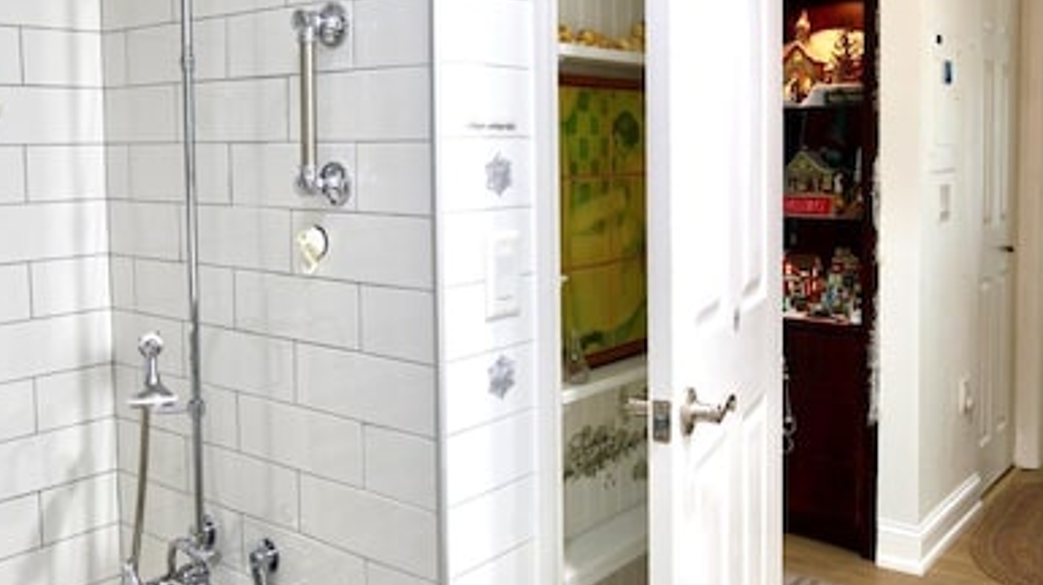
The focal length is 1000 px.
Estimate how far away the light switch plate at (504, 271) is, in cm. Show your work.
Endpoints: (505, 234), (504, 317)
True size: about 13.4 cm
Size in the image = sqrt((505 - 504)^2 + (317 - 234)^2) = 83 px
Depth = focal length * true size / size in the image = 1000 * 13.4 / 83 = 161.4 cm
